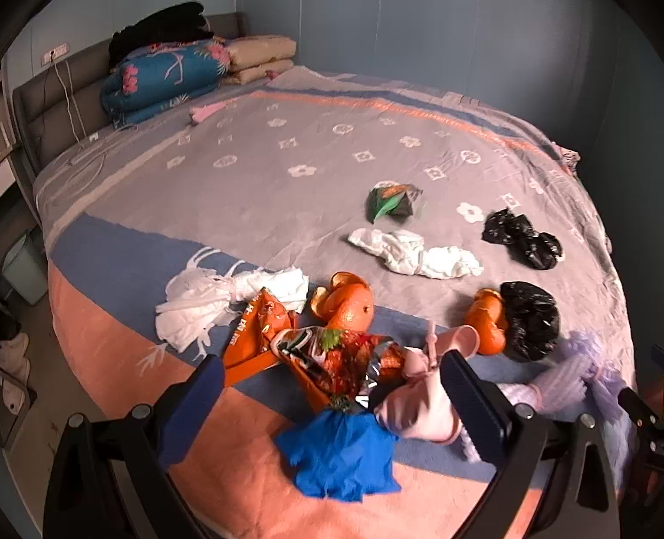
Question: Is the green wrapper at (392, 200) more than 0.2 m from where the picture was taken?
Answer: Yes.

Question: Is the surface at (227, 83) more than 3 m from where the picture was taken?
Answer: No.

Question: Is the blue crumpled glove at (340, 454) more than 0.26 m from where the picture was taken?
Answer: No.

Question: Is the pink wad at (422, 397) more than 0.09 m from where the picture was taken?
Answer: Yes.

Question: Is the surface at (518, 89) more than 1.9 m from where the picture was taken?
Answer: No.

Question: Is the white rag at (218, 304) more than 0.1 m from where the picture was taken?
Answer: Yes.

